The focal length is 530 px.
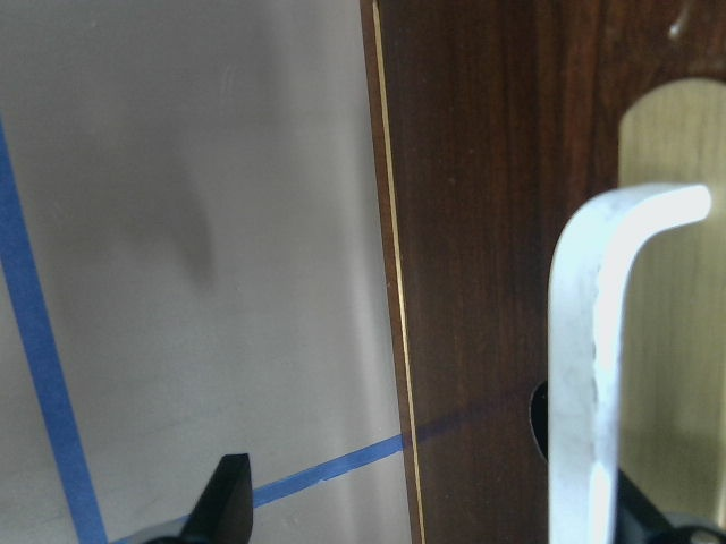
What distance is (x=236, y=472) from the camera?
0.438 feet

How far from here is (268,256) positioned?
233mm

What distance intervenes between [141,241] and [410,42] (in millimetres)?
130

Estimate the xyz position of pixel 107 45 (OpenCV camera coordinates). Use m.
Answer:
(-0.094, -0.083, 0.190)

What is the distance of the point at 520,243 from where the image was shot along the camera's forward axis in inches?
6.62

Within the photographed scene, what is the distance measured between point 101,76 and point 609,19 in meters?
0.17

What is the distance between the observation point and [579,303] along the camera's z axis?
0.11 meters

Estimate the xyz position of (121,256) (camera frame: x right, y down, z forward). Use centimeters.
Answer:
(-9.5, -0.7, 20.4)

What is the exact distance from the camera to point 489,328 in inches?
7.55

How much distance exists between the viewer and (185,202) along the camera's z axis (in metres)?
0.21

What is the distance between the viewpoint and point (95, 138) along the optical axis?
19.4 cm

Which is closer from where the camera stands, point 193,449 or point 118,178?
point 118,178

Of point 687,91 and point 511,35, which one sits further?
point 511,35

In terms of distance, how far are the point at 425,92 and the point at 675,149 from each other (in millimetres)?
105

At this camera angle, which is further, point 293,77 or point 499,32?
point 293,77

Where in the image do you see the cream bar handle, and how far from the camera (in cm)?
(584, 374), 11.1 cm

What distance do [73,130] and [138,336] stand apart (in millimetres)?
81

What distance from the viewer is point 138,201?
0.20m
